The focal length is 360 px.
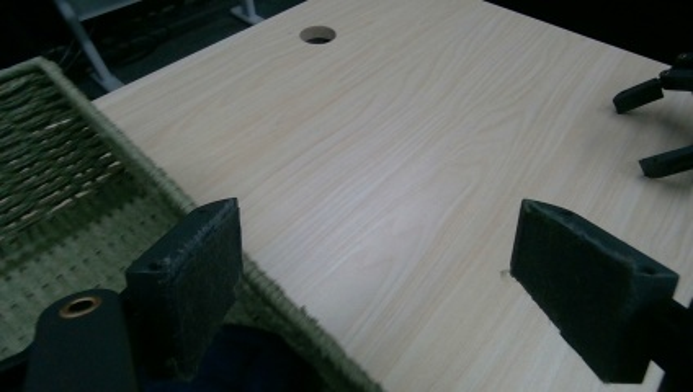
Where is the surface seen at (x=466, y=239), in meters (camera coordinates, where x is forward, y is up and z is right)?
(0.291, -0.035, 0.098)

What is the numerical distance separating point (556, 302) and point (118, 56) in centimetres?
200.8

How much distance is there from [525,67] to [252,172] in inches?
14.22

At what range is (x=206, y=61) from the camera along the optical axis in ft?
1.44

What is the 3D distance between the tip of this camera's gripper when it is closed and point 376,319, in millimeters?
158

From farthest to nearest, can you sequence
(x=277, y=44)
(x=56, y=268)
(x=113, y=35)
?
(x=113, y=35)
(x=277, y=44)
(x=56, y=268)

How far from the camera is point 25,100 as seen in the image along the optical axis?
0.24 metres

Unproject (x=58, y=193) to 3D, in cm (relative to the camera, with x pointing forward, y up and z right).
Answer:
(28.6, 0.2, -23.5)

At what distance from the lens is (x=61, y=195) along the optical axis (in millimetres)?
289

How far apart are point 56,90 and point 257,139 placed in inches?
6.24

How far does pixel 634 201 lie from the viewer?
320mm

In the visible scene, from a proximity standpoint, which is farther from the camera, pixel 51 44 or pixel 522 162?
pixel 51 44

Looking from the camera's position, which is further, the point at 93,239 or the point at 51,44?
the point at 51,44

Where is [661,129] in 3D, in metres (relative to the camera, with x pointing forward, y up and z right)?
(0.378, 0.071, 0.338)

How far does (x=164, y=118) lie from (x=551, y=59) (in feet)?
1.56

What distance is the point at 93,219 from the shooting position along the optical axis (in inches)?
11.41

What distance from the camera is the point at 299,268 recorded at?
272mm

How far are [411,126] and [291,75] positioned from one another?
0.521 feet

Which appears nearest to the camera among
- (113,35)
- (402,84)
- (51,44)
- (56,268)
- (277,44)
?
(56,268)

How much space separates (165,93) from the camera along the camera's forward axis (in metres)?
0.40

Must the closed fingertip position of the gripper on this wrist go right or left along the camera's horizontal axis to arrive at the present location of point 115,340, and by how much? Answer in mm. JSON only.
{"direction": "left", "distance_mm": 44}

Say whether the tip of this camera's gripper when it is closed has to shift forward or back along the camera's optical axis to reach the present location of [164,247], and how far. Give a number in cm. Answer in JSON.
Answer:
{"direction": "back", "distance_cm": 4.3}

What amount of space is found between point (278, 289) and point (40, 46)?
6.646 ft

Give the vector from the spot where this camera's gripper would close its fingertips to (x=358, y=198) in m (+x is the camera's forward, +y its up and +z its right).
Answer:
(0.200, 0.006, 0.001)

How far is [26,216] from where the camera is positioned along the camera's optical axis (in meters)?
0.28

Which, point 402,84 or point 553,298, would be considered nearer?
point 553,298

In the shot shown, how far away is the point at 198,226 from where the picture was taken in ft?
0.26
